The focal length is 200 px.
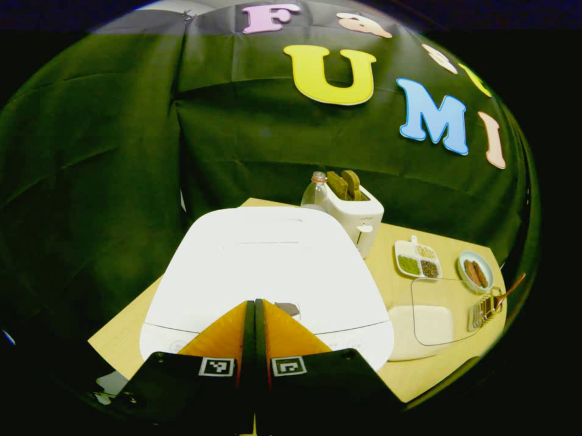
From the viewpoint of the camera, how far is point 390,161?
670 mm

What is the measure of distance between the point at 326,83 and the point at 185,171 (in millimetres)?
756

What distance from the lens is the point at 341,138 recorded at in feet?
2.146

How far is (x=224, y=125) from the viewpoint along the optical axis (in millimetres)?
664

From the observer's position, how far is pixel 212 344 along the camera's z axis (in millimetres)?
78

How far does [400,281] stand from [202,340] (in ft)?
1.691

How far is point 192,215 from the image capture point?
3.024 ft

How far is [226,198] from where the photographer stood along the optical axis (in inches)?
33.54

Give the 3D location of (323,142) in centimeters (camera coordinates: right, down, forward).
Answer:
(13.2, -31.7, 67.1)

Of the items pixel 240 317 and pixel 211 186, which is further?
pixel 211 186

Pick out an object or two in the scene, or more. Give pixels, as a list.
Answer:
- rice cooker (266,266)

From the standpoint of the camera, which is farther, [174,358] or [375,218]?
[375,218]

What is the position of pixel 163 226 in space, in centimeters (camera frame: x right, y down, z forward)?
(-57.3, 4.3, 74.2)

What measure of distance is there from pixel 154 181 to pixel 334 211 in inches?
27.77

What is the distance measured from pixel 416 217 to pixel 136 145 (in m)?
1.230

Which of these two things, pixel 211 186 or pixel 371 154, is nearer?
pixel 371 154

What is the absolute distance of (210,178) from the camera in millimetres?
801

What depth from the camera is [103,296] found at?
45.0 cm
